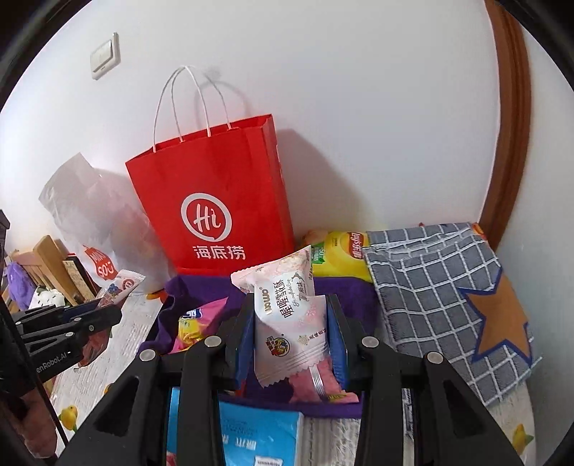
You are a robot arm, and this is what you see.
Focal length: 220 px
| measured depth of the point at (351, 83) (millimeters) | 263 |
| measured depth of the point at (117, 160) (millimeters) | 342 |
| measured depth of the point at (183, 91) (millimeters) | 271 |
